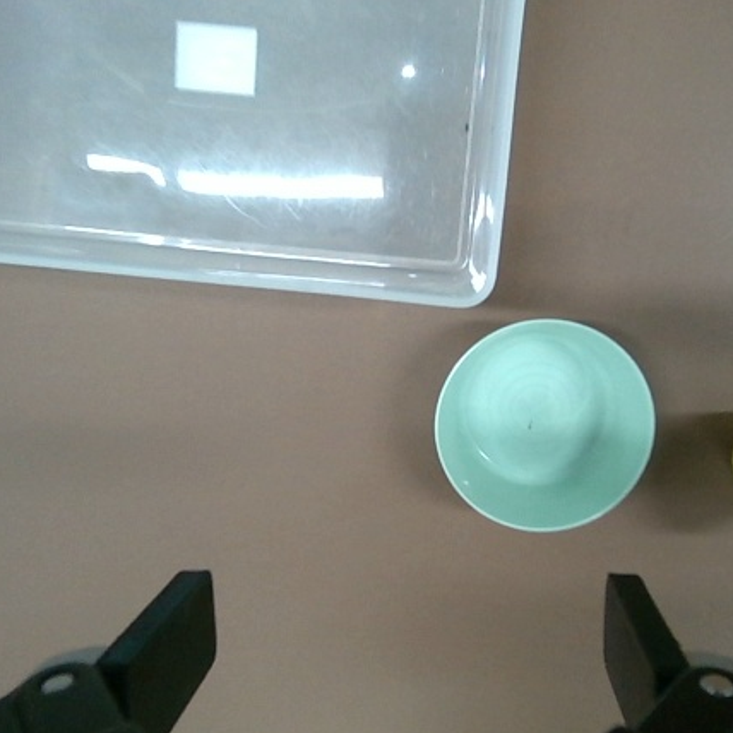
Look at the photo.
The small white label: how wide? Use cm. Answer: 4.5 centimetres
